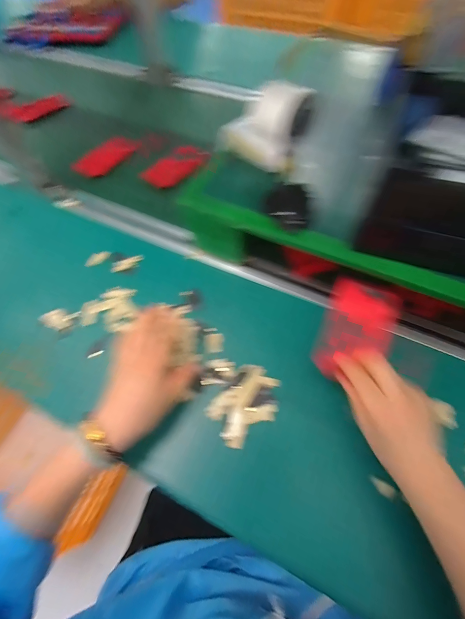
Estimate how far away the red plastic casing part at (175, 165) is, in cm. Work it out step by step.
Edge pixels: (150, 185), (201, 149)
Physical span ~ 12.5 cm
Apparent span = sqrt((201 - 150)**2 + (185 - 149)**2) = 62 px
Focal length ~ 290 px
Depth = focal length * physical span / apparent span = 290 * 12.5 / 62 = 58.5 cm
